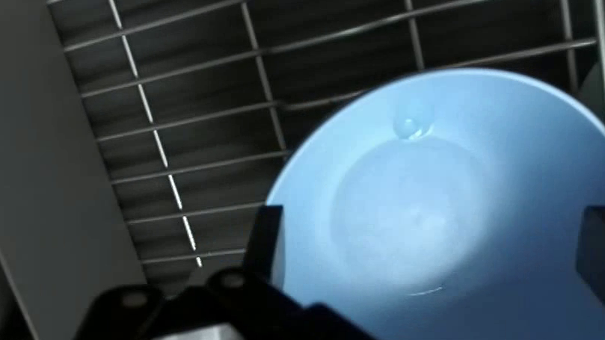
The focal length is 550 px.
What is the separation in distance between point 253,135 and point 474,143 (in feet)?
0.458

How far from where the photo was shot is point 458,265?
275mm

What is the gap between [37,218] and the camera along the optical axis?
0.312 meters

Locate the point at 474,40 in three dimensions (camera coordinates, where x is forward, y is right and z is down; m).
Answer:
(0.282, 0.090, -0.068)

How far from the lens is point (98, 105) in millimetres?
367

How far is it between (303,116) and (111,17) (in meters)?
0.135

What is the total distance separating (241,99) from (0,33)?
13.6 centimetres

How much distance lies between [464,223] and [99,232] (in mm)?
230

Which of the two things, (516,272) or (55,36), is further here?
(55,36)

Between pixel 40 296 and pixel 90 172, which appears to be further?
pixel 90 172

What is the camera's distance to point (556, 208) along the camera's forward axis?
0.789 feet

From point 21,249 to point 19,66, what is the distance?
0.104 metres

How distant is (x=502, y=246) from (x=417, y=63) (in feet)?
0.344

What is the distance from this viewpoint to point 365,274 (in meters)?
0.281

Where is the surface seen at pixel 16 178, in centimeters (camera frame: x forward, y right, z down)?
(30.3, -15.3, 0.4)

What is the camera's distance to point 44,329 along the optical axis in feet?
0.992

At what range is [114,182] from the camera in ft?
1.255

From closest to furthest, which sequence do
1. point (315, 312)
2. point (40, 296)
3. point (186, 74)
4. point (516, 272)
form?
point (315, 312) < point (516, 272) < point (40, 296) < point (186, 74)

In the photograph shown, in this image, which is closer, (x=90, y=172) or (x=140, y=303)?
(x=140, y=303)

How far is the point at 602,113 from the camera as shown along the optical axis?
0.244m

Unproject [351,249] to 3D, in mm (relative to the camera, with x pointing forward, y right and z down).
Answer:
(280, 25, 41)

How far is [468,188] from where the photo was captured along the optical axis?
26.7cm

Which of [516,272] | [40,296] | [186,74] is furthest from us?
[186,74]
